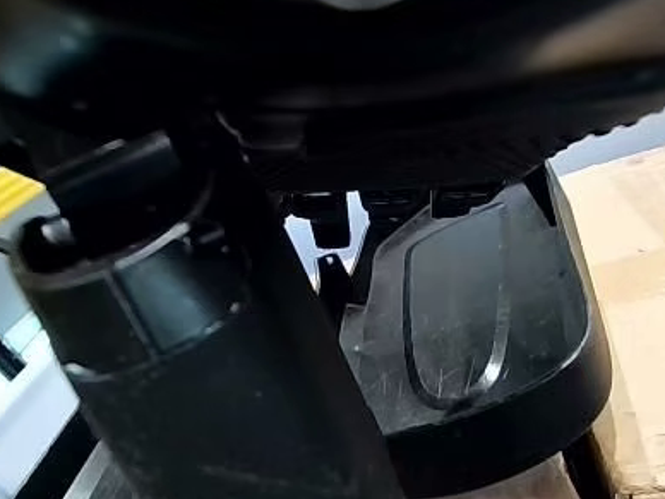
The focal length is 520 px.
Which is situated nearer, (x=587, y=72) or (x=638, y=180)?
(x=587, y=72)

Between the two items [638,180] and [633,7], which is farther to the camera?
[638,180]

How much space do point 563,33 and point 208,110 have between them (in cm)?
3.8

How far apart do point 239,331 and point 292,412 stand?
14mm

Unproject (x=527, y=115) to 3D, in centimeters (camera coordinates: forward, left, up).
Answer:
(6.1, -2.2, 1.5)

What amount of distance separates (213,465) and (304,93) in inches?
1.91

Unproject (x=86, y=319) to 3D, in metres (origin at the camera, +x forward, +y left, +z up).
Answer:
(0.061, 0.029, -0.008)

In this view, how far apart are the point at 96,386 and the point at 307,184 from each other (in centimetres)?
4.0

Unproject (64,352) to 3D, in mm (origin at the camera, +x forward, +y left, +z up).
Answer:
(64, 34, -13)

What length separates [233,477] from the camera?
6.7 centimetres

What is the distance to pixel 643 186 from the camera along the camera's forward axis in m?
0.376

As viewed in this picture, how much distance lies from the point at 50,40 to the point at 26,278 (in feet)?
0.088

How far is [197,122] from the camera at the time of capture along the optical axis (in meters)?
0.063

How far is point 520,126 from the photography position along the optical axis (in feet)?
0.206

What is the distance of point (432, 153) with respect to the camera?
70mm

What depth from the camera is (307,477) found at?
70 mm

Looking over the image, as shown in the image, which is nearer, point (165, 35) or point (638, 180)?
point (165, 35)

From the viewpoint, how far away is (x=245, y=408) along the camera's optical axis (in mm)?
66

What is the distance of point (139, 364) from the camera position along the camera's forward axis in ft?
0.205

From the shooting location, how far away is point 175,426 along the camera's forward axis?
65mm

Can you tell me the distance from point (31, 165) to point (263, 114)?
30mm
